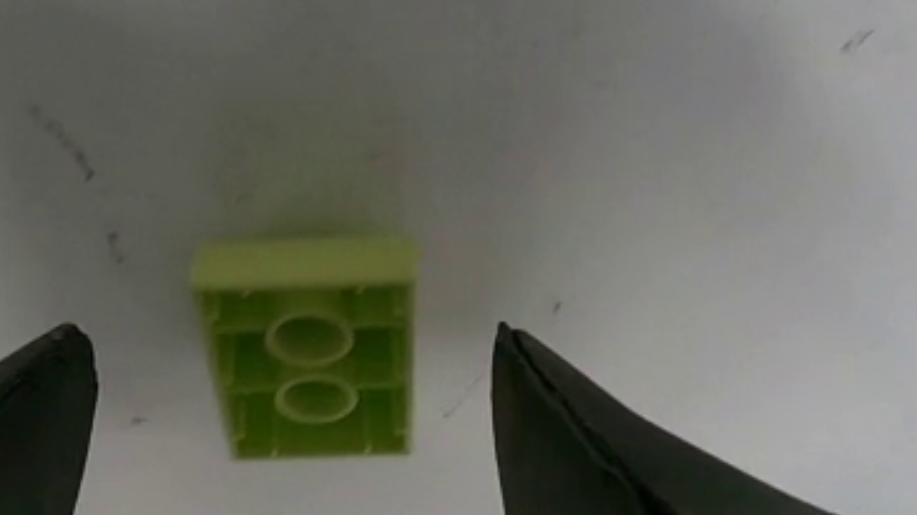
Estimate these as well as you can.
1. Width of the lime green lego please.
The real-world width of the lime green lego is close to 0.031 m.
2. How far into the scene is the lime green lego, counting from the camera?
The lime green lego appears at a camera distance of 0.145 m.
